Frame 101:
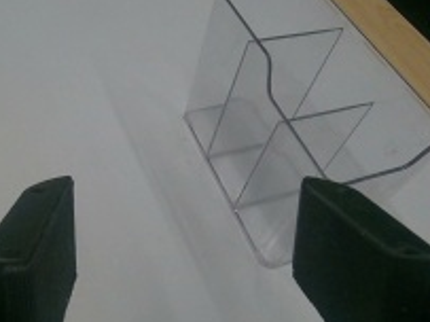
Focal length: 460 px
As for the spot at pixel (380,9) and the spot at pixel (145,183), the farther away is the spot at pixel (380,9).
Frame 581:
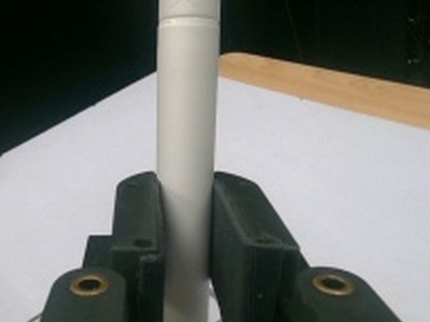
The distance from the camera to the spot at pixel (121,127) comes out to 0.486 metres.
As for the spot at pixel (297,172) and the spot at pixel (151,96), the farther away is the spot at pixel (151,96).
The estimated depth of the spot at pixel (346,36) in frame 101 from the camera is 0.269 metres.
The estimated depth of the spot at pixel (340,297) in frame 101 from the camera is 0.086 metres.
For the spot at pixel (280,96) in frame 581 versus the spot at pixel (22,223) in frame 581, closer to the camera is the spot at pixel (22,223) in frame 581.
